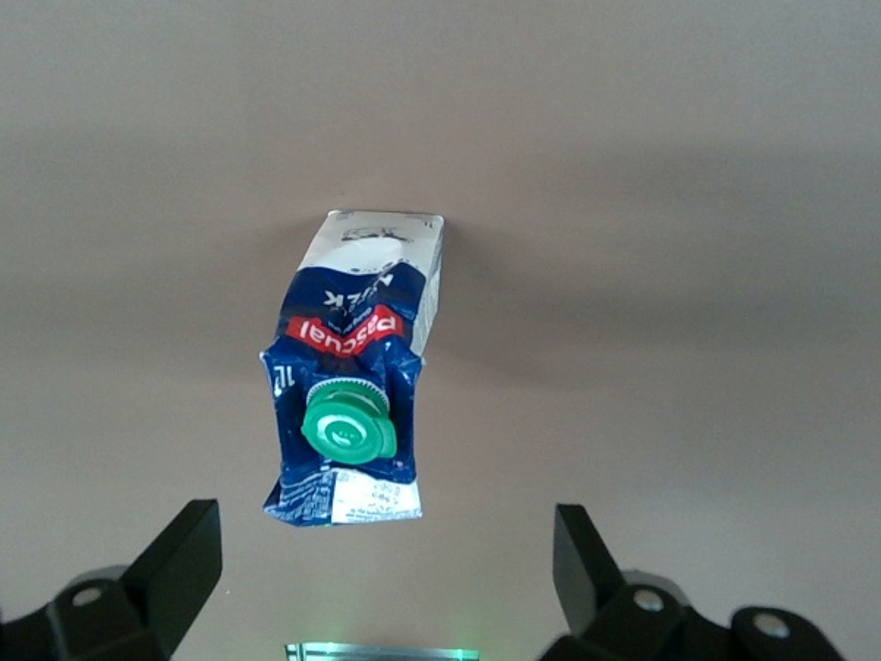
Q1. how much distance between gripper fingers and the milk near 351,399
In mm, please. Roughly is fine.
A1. It's 49 mm.

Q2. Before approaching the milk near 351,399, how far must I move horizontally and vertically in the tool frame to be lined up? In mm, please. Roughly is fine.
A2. It's 17 mm to the left and 25 mm up.

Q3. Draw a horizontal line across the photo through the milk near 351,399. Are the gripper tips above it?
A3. No.

